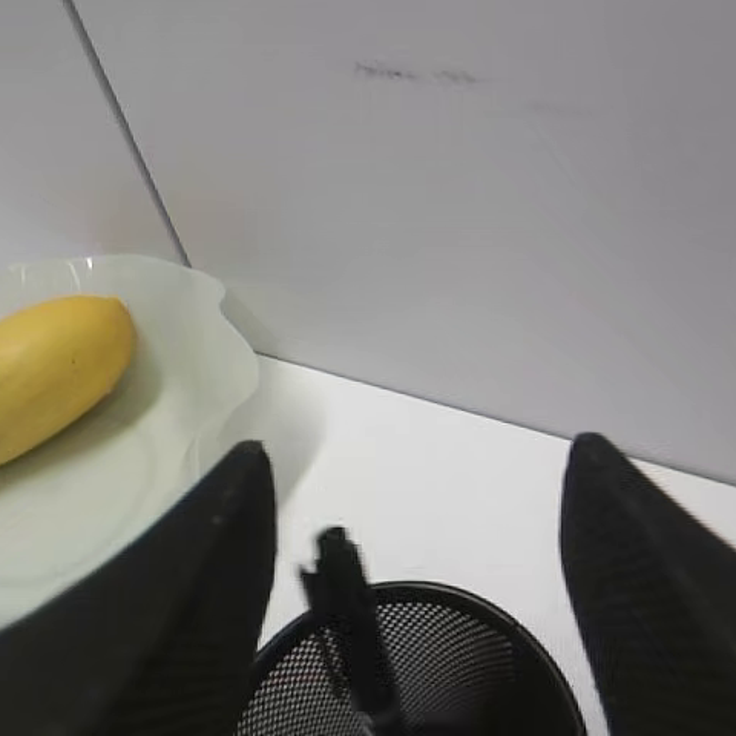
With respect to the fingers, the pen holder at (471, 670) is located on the right.
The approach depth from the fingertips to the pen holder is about six centimetres.
